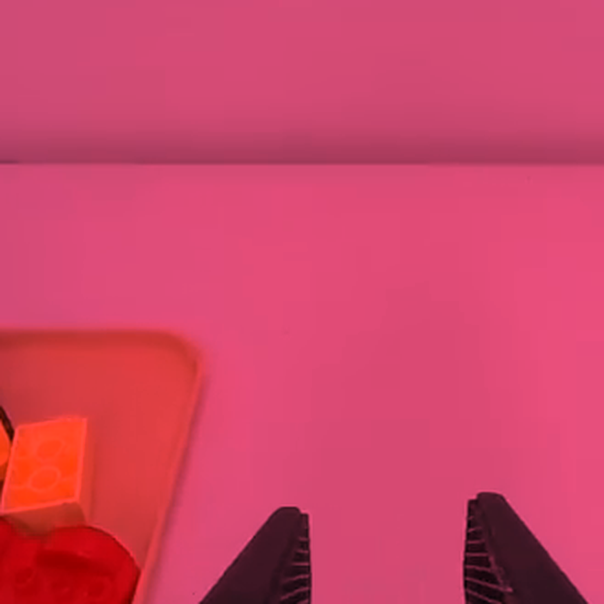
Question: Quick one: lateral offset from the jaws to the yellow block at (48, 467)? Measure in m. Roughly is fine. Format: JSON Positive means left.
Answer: {"left_m": 0.15}

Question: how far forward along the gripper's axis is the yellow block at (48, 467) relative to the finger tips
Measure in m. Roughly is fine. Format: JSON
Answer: {"result_m": 0.17}

